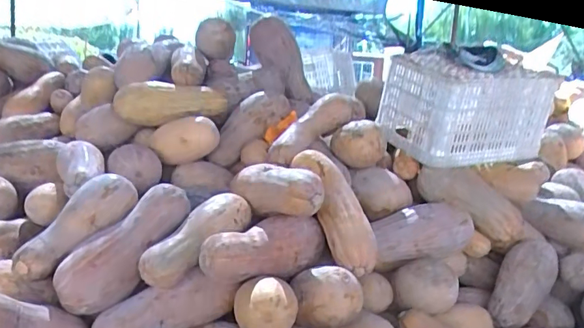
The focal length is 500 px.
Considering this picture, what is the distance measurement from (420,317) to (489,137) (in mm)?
698

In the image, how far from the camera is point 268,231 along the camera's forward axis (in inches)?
54.05

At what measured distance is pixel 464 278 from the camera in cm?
175.0

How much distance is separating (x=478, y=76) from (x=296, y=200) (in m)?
0.841

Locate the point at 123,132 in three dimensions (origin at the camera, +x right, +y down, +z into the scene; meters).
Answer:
(-0.549, -0.103, 1.627)

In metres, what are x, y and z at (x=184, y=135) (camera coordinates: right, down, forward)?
(-0.337, -0.089, 1.567)

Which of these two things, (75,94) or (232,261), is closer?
(232,261)

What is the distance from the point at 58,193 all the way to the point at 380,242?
943 mm

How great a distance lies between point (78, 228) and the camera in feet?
3.950

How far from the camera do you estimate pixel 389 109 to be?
185.3 centimetres

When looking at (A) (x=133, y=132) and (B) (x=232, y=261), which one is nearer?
(B) (x=232, y=261)

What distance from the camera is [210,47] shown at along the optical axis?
177.5 centimetres

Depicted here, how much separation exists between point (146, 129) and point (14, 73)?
0.677 meters

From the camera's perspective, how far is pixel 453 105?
1584 millimetres

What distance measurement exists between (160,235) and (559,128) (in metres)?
2.185

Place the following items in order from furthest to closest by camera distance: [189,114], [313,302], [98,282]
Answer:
[189,114] > [313,302] > [98,282]

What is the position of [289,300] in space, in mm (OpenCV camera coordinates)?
(-5, 316, 1154)

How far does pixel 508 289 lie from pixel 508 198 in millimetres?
355

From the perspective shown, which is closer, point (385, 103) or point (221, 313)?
point (221, 313)

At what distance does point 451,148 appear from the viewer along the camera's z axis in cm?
167.9

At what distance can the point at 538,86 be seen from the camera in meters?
1.787

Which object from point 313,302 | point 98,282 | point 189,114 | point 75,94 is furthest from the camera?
point 75,94

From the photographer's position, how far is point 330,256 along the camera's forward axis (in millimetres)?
1543
